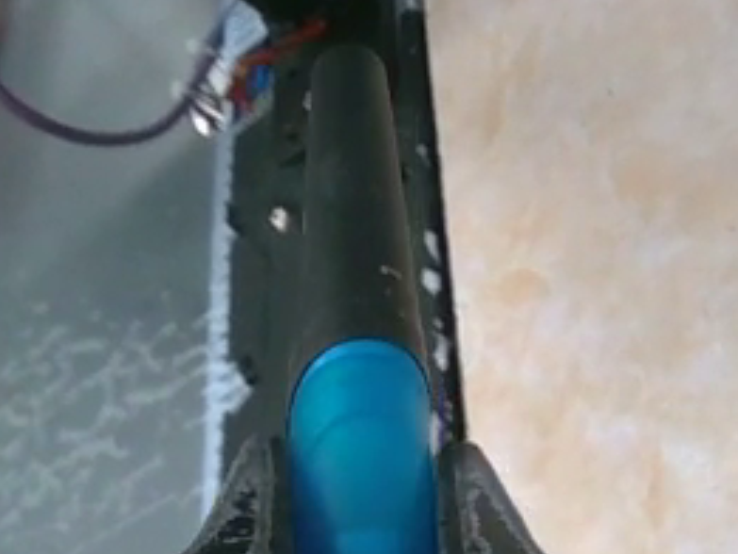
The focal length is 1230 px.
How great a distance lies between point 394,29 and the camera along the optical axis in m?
0.535

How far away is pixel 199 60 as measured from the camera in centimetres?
66.0

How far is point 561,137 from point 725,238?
9.0 centimetres

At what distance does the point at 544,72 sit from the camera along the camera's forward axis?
454 mm

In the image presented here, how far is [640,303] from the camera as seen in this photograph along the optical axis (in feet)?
1.229

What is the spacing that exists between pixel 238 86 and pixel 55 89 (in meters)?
0.238

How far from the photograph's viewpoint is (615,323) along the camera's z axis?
1.243ft

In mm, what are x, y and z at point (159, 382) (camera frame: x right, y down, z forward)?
(-93, 47, 550)

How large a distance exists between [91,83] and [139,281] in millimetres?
210

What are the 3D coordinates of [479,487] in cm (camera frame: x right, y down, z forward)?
(1.1, 2.1, 12.4)

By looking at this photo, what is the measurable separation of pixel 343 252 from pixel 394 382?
2.5cm

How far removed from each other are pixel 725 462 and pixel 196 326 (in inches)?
10.98

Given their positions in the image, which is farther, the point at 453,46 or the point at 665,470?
the point at 453,46

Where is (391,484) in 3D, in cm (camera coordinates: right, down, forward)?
(0.2, 2.1, 12.1)

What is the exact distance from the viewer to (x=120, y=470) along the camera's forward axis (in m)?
0.544

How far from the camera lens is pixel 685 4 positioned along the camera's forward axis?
1.358ft

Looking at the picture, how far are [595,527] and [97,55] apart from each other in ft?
1.719

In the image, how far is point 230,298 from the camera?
535mm

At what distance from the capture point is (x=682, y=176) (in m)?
0.383
